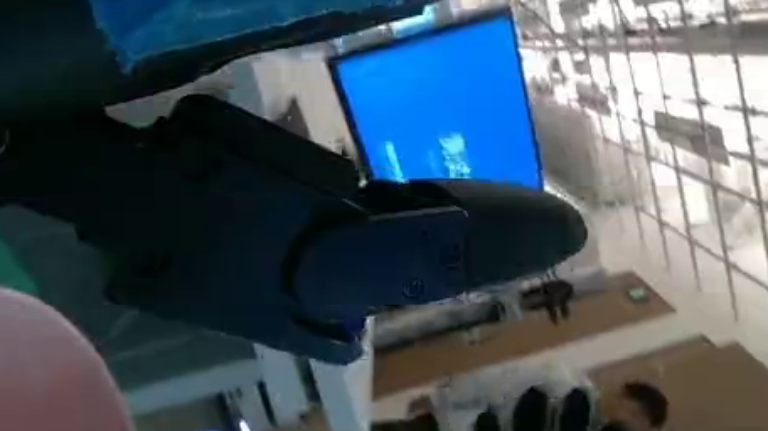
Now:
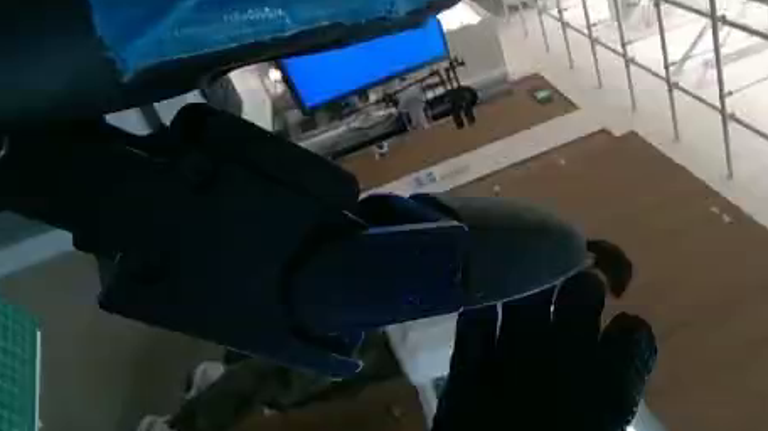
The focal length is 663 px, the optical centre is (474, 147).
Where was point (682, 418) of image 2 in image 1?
out of view
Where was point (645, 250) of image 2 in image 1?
out of view
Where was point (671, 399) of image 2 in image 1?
out of view
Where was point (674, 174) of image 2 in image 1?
out of view
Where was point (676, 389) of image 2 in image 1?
out of view
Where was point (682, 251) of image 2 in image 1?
out of view
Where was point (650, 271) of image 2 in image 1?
out of view
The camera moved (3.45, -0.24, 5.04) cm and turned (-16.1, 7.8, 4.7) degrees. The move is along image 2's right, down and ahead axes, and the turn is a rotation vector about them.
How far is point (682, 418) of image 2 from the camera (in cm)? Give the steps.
In image 1: out of view, so can't triangulate
Depth by eye ≈ 214.5 cm
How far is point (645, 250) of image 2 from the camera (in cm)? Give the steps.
In image 1: out of view, so can't triangulate
Depth by eye ≈ 286.4 cm
